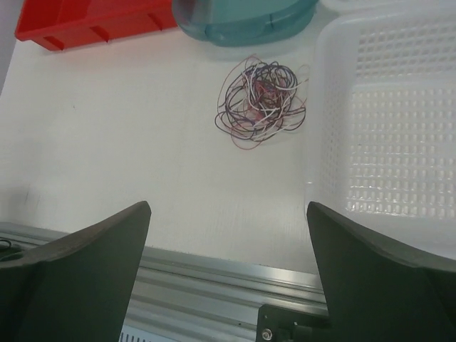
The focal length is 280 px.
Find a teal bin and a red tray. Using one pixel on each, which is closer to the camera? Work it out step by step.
Teal bin: pixel (226, 23), depth ≈ 41.1 cm
Red tray: pixel (58, 25), depth ≈ 58.2 cm
Depths: 41.1 < 58.2
Answer: teal bin
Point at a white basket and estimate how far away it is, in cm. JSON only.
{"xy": [380, 121], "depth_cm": 38.3}
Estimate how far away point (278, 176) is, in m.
0.424
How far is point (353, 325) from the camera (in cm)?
9.2
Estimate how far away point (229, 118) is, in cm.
47.6
